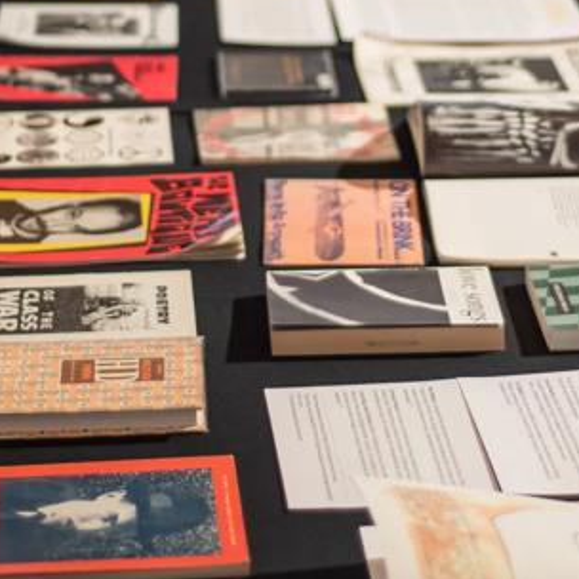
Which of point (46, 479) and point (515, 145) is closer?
point (46, 479)

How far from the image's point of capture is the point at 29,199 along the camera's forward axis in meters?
1.84

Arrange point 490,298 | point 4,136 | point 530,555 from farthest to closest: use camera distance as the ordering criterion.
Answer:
point 4,136 → point 490,298 → point 530,555

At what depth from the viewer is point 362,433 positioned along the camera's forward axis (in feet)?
4.82

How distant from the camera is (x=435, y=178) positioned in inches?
74.3

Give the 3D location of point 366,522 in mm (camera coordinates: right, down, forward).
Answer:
(64, 195, 1355)

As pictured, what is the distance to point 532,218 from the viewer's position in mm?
1796

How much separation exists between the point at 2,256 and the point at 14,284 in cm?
6

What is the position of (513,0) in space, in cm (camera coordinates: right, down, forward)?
(33, -42, 238)

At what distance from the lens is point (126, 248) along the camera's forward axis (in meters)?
1.76

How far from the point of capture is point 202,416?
58.1 inches

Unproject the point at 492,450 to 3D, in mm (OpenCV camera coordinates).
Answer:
(181, 143, 1443)

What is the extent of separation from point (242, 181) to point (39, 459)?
56 cm

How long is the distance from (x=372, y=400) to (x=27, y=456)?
319 millimetres

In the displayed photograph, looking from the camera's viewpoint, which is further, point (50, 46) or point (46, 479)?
point (50, 46)

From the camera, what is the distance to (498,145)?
189 centimetres

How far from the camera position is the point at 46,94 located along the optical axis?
2.10 meters

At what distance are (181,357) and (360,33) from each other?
87 cm

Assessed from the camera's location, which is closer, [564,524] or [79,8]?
[564,524]

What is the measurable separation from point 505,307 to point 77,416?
1.54 feet

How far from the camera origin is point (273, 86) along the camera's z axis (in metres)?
2.11

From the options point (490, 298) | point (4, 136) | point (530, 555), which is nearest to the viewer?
point (530, 555)

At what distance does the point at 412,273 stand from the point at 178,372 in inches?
11.5
